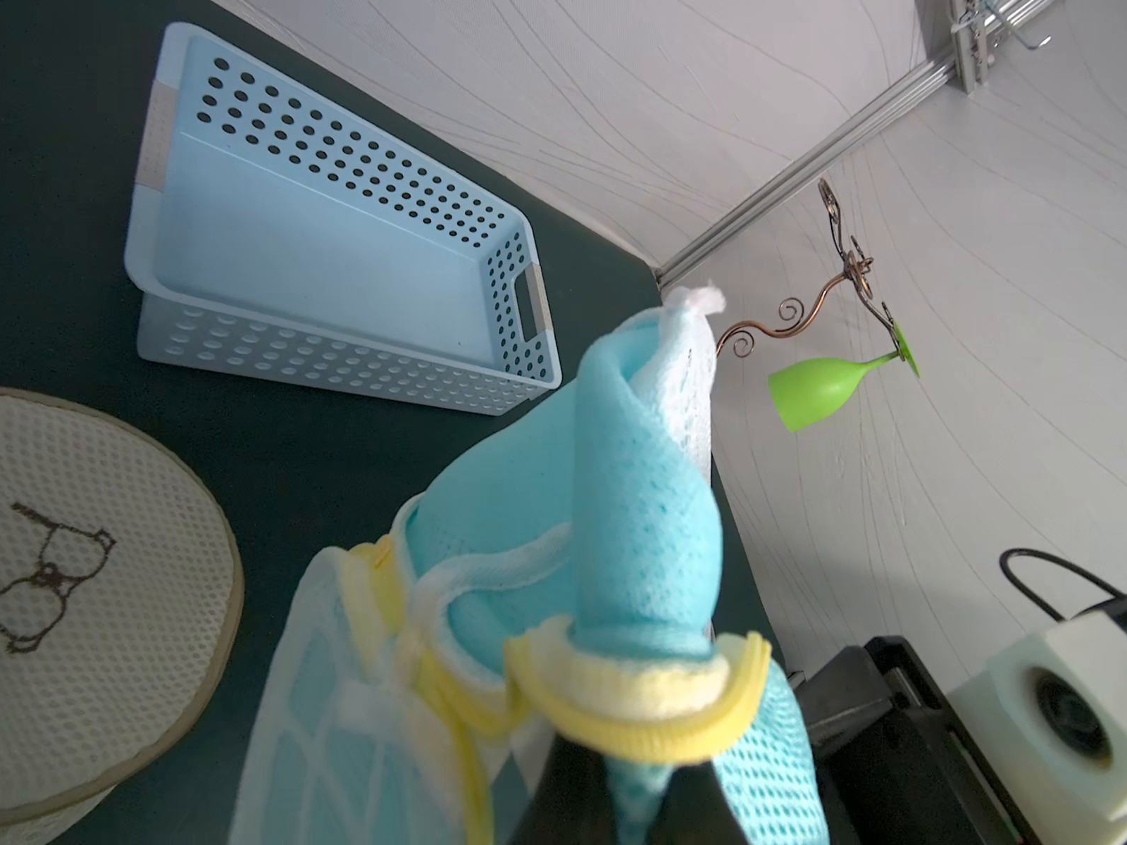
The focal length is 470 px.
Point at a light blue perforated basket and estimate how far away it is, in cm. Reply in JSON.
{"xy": [325, 262], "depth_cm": 40.8}
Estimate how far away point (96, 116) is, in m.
0.33
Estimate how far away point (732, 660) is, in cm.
7.6
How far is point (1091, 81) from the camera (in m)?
0.61
